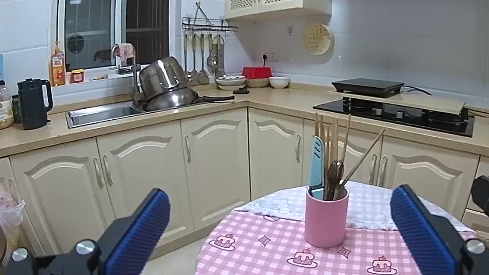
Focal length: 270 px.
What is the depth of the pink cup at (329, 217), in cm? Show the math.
Physical size ≈ 7.8 cm
Endpoints: (304, 216), (346, 218)
Apparent size = sqrt((346 - 304)^2 + (218 - 216)^2) = 42 px
Distance = focal length * physical size / apparent size = 270 * 7.8 / 42 = 50.1 cm
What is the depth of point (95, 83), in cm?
138.3
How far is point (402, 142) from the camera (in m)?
0.972
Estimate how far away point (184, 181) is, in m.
1.314
